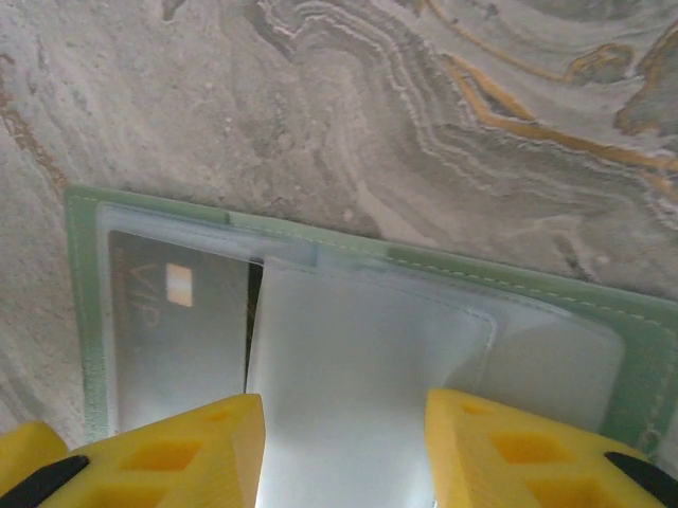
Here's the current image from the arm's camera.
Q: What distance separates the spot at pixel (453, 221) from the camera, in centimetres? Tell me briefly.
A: From the lens, the spot at pixel (453, 221) is about 8.9 centimetres away.
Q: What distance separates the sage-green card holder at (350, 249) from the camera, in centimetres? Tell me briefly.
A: From the lens, the sage-green card holder at (350, 249) is about 9.8 centimetres away.
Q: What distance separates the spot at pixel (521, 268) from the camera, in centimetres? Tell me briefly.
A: From the lens, the spot at pixel (521, 268) is about 8.5 centimetres away.
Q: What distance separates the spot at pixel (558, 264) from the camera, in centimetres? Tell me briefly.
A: From the lens, the spot at pixel (558, 264) is about 8.2 centimetres away.
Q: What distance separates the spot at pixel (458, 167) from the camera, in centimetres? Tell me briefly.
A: From the lens, the spot at pixel (458, 167) is about 8.6 centimetres away.
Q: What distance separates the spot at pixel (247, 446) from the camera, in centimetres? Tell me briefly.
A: From the lens, the spot at pixel (247, 446) is about 8.0 centimetres away.
